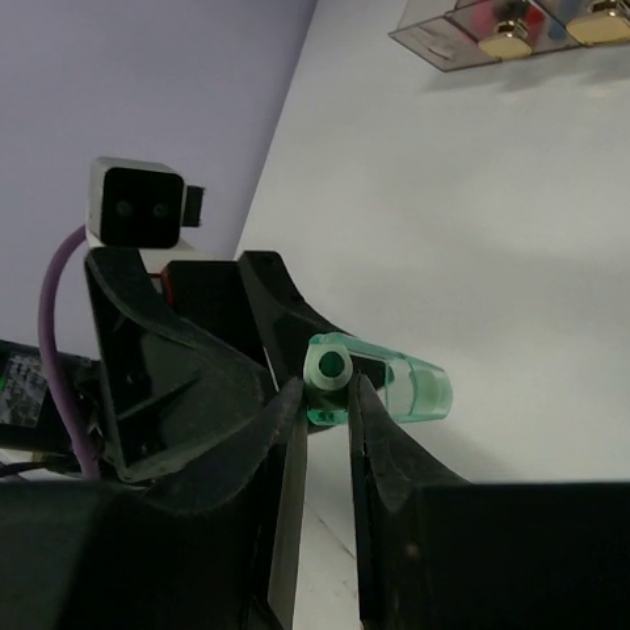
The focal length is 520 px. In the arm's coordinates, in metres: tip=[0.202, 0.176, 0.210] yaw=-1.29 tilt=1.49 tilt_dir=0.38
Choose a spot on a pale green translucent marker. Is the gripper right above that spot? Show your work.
Pale green translucent marker: at (416, 393)
Spot straight below the gripper: (329, 386)
Error right in the image ≈ -0.006 m (as if seen from straight overhead; perspective puts the point's pixel right of the landing spot)
Error up in the image ≈ 0.011 m
Image right, in the arm's axes = (cos(yaw), sin(yaw)) = (cos(-1.29), sin(-1.29)) = (0.277, -0.961)
Image up, in the arm's axes = (-sin(yaw), cos(yaw)) = (0.961, 0.277)
Move = error right × image right + error up × image up = -0.006 × (0.277, -0.961) + 0.011 × (0.961, 0.277) = (0.009, 0.009) m
Goal = tip + move = (0.202, 0.176) + (0.009, 0.009) = (0.211, 0.185) m
Distance to move = √(0.009² + 0.009²) = 0.013 m
Lined up (within 0.02 m)? 0.013 < 0.02, so yes
